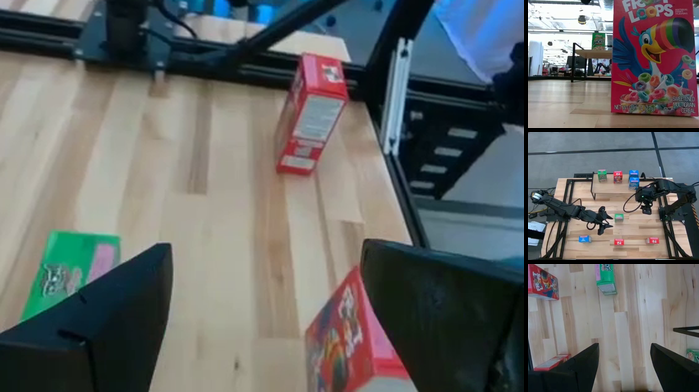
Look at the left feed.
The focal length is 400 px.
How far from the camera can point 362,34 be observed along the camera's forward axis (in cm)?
274.6

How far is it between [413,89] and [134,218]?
0.489m

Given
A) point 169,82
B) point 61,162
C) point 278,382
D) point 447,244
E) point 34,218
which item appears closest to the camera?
point 278,382

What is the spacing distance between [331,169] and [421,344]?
438mm

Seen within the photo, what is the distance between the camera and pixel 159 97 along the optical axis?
1.735ft

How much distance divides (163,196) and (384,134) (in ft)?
1.041

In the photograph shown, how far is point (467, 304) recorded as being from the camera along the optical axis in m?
0.070

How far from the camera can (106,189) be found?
0.411 meters

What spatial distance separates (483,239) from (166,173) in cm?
180.4

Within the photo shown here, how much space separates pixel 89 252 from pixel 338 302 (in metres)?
0.174

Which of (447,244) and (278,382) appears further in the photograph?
(447,244)

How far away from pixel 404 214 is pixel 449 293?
437 mm

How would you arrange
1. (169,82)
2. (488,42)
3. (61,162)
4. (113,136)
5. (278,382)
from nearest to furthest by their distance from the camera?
(278,382)
(61,162)
(113,136)
(169,82)
(488,42)

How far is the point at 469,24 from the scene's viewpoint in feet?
9.880

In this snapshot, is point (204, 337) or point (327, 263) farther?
point (327, 263)

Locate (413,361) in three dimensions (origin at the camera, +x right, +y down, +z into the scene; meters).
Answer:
(0.032, 0.035, 0.087)

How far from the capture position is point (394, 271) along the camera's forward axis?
9.1 centimetres

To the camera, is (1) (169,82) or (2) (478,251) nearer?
(1) (169,82)

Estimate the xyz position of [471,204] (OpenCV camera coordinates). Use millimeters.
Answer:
(1010, 42, 2024)

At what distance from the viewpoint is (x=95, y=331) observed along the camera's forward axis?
2.35 inches

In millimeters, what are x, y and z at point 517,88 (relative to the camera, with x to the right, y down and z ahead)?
(402, -171, 661)

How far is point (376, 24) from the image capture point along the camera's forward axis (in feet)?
9.568

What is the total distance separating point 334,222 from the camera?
17.95 inches
